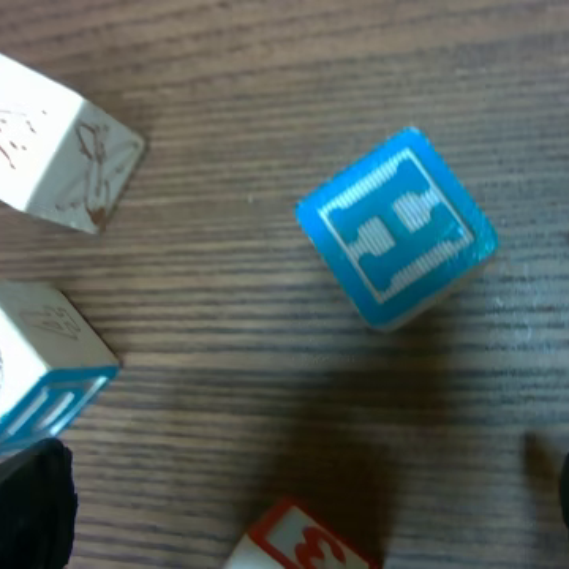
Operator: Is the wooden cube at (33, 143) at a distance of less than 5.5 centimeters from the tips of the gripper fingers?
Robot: No
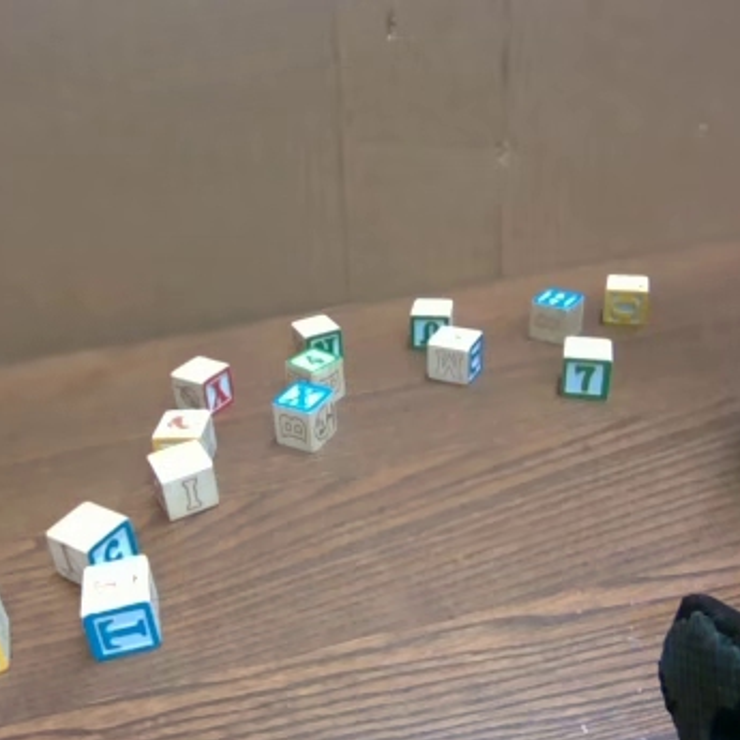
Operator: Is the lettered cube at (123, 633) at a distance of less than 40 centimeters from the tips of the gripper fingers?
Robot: Yes
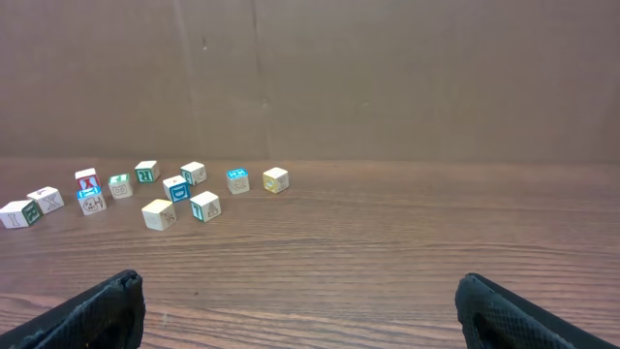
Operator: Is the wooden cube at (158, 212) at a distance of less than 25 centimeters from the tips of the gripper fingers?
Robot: No
